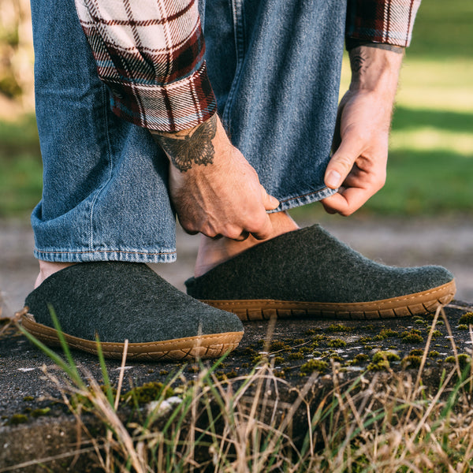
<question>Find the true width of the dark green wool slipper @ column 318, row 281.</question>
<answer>3.8 inches</answer>
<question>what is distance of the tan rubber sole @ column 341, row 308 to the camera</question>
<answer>40.1 inches</answer>
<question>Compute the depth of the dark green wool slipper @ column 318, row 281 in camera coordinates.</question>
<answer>40.2 inches</answer>
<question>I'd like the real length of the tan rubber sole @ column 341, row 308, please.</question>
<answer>10.7 inches</answer>
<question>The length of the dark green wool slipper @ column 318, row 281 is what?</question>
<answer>11.5 inches</answer>
